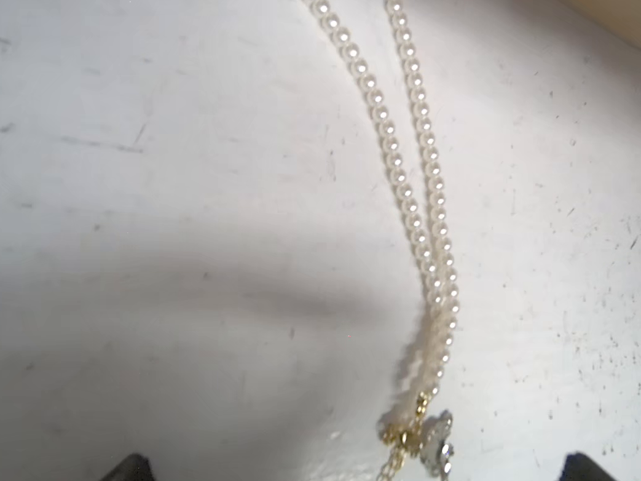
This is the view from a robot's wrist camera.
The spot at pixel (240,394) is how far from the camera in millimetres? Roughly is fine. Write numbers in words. One hundred thirteen millimetres.
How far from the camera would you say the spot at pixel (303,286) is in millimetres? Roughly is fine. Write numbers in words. One hundred twenty-four millimetres.
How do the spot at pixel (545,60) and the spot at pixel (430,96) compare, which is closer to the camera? The spot at pixel (430,96).
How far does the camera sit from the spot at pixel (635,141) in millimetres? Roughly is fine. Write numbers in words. Two hundred twenty-four millimetres.
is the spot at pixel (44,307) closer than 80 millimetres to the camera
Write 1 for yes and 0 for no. 0
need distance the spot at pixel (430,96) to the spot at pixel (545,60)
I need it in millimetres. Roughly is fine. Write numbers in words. Eighty-one millimetres.
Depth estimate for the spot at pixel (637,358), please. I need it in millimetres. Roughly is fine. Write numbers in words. Two hundred two millimetres.
